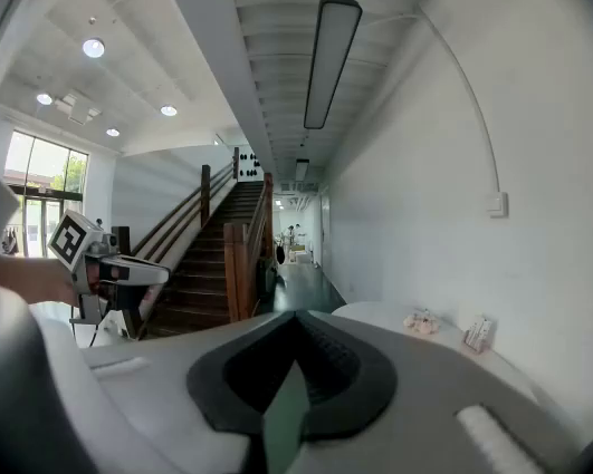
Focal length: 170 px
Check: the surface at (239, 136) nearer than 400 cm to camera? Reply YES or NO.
NO
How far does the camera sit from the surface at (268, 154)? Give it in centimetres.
Roughly 260 cm
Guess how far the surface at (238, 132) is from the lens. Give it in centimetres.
Roughly 596 cm
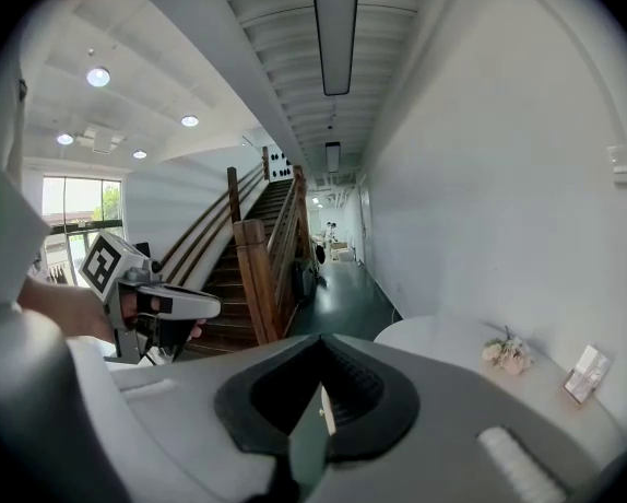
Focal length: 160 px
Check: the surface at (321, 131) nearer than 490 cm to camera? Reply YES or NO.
YES
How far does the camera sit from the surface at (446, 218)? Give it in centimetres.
Roughly 86 cm
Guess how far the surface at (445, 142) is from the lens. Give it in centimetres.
Roughly 72 cm
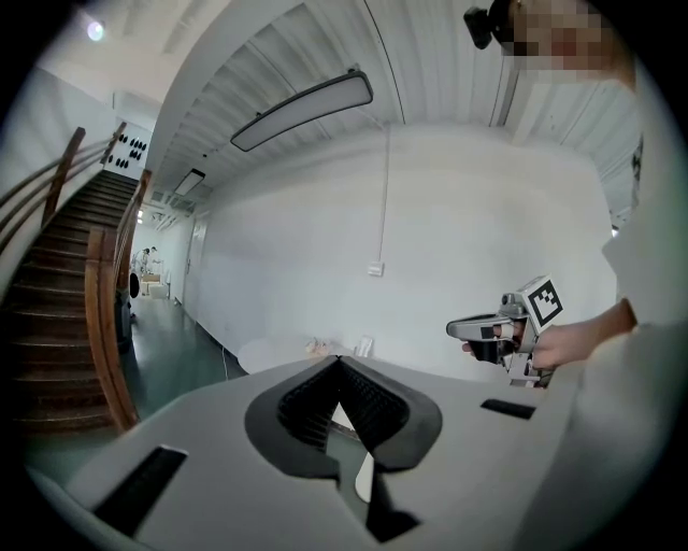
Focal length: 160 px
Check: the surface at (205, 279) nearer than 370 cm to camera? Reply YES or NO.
YES
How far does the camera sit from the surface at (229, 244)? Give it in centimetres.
Roughly 194 cm
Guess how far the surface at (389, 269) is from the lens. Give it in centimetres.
Roughly 104 cm
